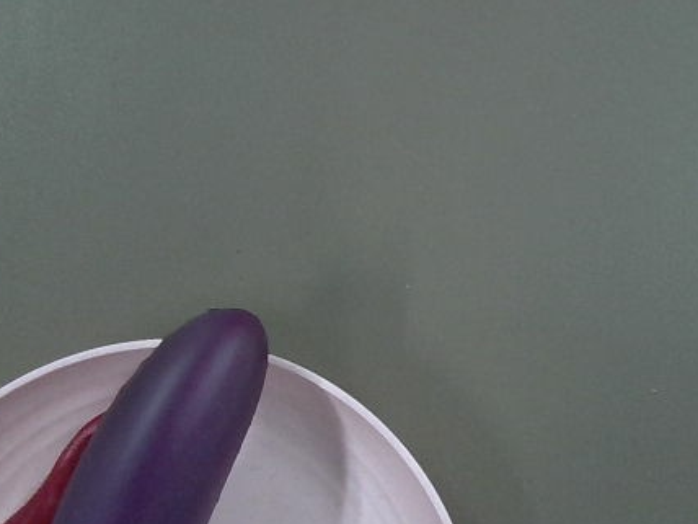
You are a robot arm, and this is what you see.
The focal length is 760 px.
pixel (x=617, y=257) z distance from camera	283 mm
pixel (x=69, y=149) z distance from camera	302 mm
pixel (x=594, y=186) z distance from camera	290 mm
pixel (x=54, y=195) z distance from camera	297 mm
pixel (x=635, y=108) z distance from camera	297 mm
